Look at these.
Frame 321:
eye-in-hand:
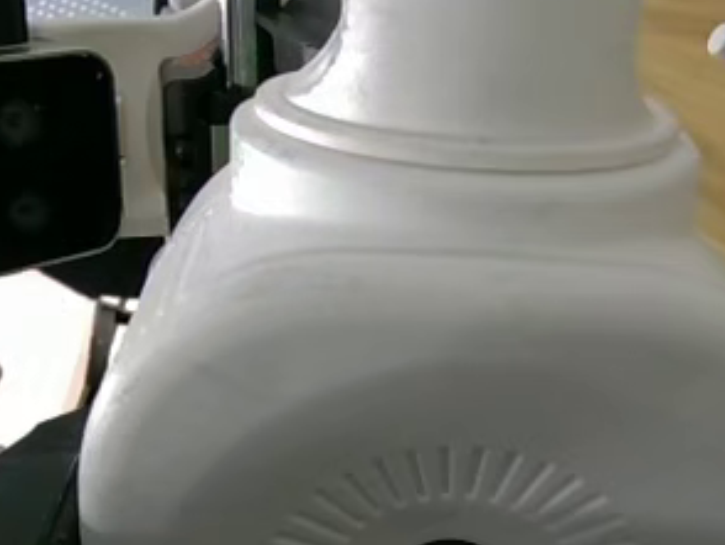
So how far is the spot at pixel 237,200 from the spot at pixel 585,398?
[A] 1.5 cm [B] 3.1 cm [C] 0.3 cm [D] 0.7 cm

[B]

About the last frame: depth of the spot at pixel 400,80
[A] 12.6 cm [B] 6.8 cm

[B]

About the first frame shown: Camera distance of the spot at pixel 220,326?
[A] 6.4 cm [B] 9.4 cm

[A]

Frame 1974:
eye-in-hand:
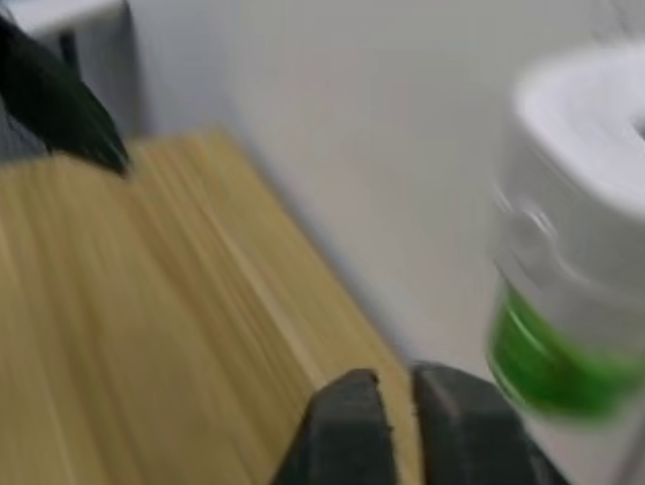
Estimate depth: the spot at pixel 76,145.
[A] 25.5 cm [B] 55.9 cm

[A]

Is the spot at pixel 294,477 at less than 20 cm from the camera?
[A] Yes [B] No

[A]

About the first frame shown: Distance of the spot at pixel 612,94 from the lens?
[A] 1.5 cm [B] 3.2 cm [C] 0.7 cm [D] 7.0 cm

[D]

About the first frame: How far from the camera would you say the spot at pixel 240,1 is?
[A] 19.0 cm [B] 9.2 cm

[A]

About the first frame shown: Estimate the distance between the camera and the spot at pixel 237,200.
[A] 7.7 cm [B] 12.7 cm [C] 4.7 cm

[A]

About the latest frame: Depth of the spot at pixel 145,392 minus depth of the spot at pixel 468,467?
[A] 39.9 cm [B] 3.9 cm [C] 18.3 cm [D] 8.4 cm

[A]

